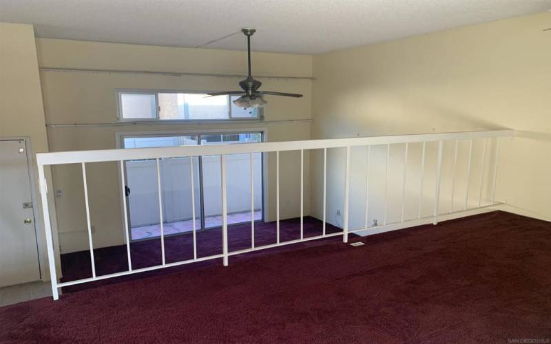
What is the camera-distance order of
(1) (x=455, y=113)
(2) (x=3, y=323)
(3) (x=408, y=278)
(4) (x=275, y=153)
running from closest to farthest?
1. (2) (x=3, y=323)
2. (3) (x=408, y=278)
3. (1) (x=455, y=113)
4. (4) (x=275, y=153)

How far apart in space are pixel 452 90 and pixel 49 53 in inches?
229

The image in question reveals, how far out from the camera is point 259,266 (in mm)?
2533

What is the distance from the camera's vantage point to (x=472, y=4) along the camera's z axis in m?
3.44

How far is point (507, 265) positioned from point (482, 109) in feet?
7.99

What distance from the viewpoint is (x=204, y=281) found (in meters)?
2.32

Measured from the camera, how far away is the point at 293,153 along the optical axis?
772 cm

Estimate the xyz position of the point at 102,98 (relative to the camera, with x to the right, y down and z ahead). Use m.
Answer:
(-2.82, -1.20, 5.82)

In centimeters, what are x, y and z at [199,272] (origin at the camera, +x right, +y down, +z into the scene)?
(-52, 69, 244)

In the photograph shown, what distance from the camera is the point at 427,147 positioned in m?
5.04

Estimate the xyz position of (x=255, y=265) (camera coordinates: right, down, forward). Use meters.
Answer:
(-0.15, 0.67, 2.55)

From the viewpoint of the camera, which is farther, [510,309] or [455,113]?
[455,113]

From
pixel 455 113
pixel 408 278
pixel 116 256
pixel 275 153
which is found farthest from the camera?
pixel 275 153

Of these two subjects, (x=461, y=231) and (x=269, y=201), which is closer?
(x=461, y=231)

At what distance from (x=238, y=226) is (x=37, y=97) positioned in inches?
165

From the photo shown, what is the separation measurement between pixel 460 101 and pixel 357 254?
2972 mm

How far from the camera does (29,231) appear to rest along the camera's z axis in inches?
186

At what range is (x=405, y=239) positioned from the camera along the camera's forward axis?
120 inches

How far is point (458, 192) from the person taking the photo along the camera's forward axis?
4641 millimetres

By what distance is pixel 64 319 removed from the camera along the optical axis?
1.90 metres

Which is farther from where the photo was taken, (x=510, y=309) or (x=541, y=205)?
(x=541, y=205)

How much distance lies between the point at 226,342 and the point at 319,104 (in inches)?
245

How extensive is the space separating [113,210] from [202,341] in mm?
5034
